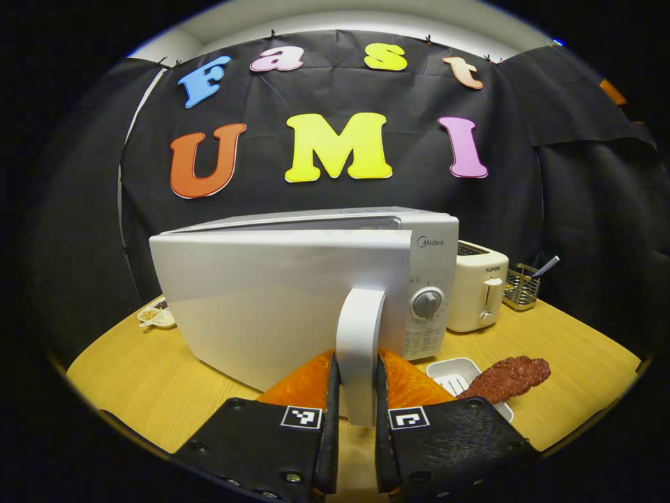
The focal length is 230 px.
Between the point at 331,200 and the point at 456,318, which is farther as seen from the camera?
the point at 331,200

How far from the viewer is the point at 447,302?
24.4 cm

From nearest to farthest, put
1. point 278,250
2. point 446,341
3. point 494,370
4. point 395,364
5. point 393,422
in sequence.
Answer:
1. point 393,422
2. point 395,364
3. point 278,250
4. point 494,370
5. point 446,341

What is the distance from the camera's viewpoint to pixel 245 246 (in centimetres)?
15.1

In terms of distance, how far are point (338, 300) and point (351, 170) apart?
618 mm

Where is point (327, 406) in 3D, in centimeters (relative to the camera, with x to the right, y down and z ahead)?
(-0.6, 7.5, 7.3)

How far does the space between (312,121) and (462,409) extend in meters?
0.81

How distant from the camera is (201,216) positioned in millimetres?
627

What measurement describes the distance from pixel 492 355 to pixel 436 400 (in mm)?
302

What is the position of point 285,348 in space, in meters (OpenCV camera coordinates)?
(-0.042, 0.088, 0.163)

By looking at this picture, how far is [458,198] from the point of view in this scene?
2.111 ft

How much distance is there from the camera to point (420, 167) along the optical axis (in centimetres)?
63.9

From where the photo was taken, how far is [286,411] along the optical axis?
65mm

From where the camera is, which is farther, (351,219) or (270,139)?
(270,139)

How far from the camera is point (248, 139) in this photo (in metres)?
0.61

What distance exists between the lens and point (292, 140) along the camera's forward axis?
63.3 cm

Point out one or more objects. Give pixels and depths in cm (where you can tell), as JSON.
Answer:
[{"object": "upright white handle", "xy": [359, 349], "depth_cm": 10.6}, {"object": "small wire basket", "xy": [521, 293]}, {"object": "white microwave", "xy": [428, 241], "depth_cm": 21.8}, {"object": "small white dish", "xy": [155, 318]}, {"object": "cream toaster", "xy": [478, 286], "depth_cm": 30.0}, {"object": "wooden bench", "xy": [146, 384]}]

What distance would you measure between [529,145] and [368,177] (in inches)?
29.23
